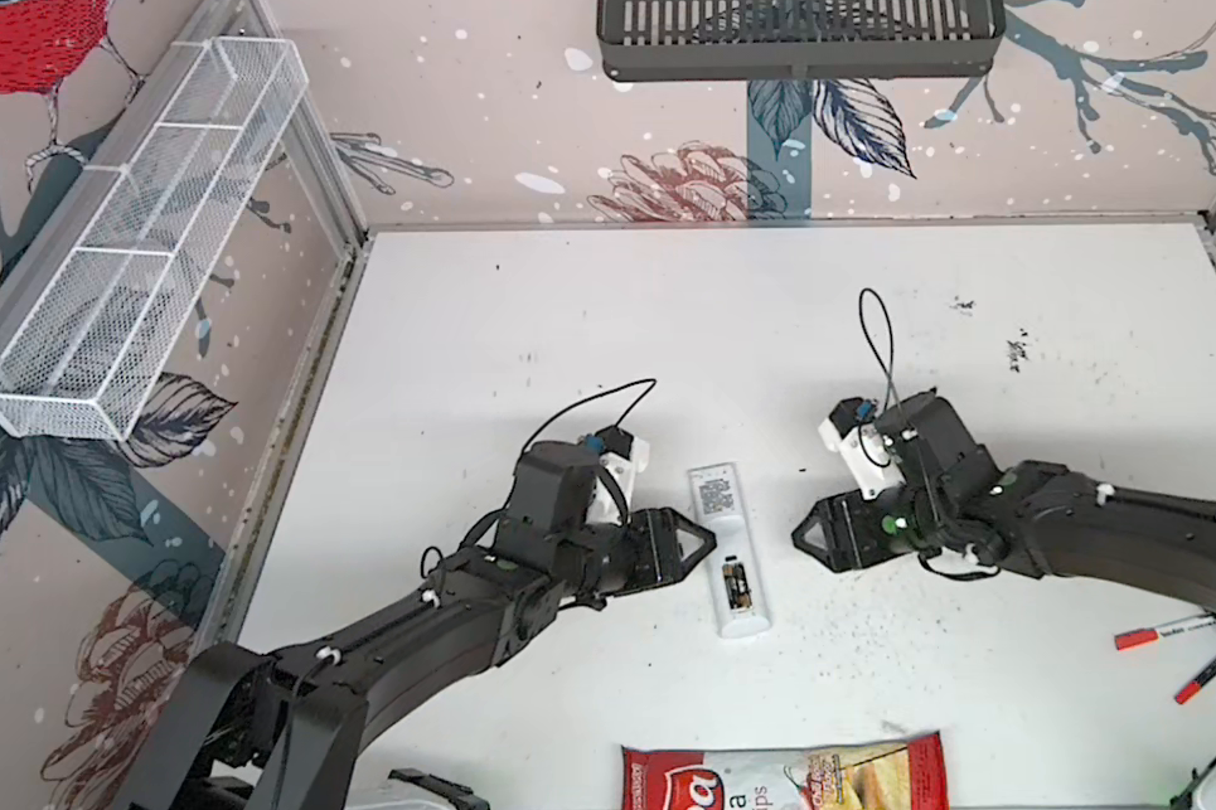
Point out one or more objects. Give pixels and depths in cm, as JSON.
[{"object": "black hanging wire basket", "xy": [667, 19], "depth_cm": 97.0}, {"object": "white mesh wire basket", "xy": [82, 360], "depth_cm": 72.0}]
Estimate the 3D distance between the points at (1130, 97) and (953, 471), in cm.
66.0
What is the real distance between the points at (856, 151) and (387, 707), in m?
0.898
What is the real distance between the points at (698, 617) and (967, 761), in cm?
27.5
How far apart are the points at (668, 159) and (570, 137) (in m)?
0.132
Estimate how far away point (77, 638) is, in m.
0.791
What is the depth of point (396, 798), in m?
0.607
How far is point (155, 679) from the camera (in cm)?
88.1
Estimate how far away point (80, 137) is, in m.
0.811
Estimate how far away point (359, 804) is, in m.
0.555
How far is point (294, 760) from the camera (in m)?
0.433
